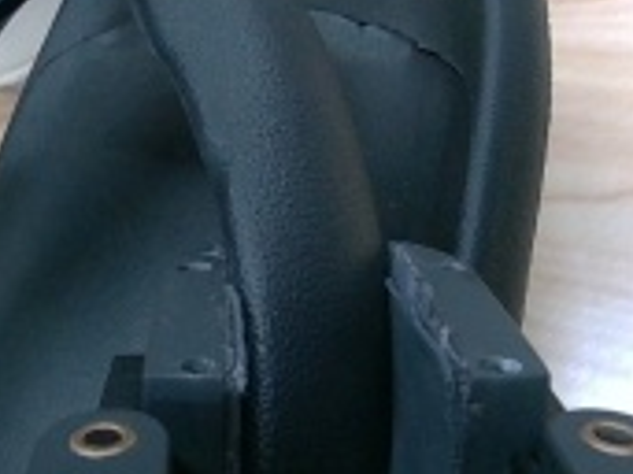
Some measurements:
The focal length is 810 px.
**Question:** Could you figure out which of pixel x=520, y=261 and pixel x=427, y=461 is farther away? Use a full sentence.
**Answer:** As for pixel x=520, y=261 and pixel x=427, y=461, the farther away is pixel x=520, y=261.

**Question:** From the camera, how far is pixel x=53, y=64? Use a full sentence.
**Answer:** In this image, the depth of pixel x=53, y=64 is roughly 0.19 meters.

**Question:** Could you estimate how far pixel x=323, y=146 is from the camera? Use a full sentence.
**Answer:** In camera coordinates, pixel x=323, y=146 has a depth of 0.10 meters.

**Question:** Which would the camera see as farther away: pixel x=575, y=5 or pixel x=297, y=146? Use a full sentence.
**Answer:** Between pixel x=297, y=146 and pixel x=575, y=5, the one that lies farther from the camera is pixel x=575, y=5.

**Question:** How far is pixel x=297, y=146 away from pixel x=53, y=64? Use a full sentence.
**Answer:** The direct distance between pixel x=297, y=146 and pixel x=53, y=64 works out to 0.12 meters.

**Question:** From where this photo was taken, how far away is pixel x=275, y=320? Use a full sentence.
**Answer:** Pixel x=275, y=320 appears at a camera distance of 0.09 meters.

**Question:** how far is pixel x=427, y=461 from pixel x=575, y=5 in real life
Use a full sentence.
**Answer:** The 3D distance between pixel x=575, y=5 and pixel x=427, y=461 comes to 0.19 meters.

